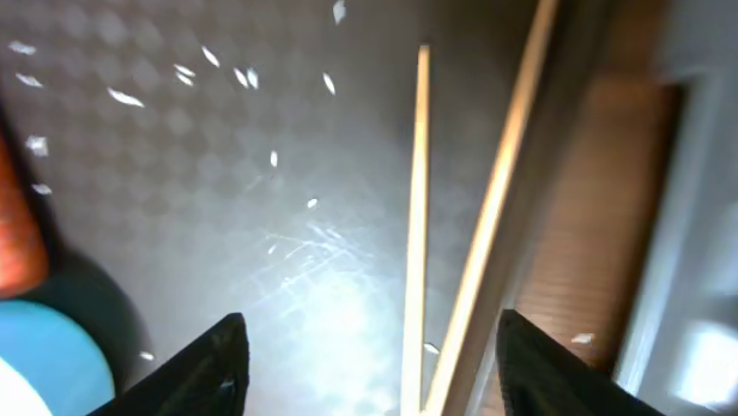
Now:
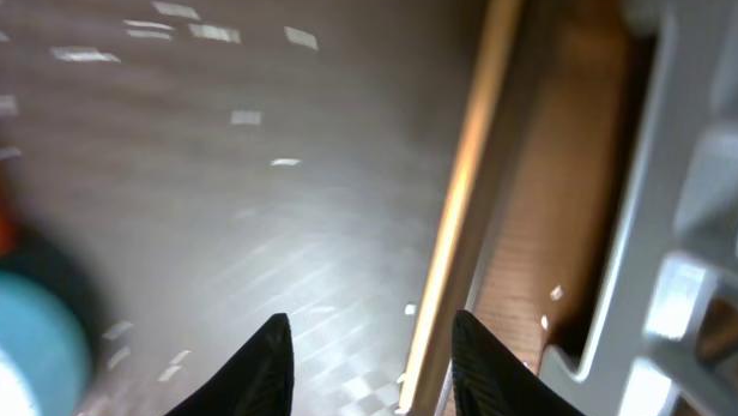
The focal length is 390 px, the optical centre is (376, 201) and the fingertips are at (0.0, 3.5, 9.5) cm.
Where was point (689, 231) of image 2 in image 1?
[719, 301]
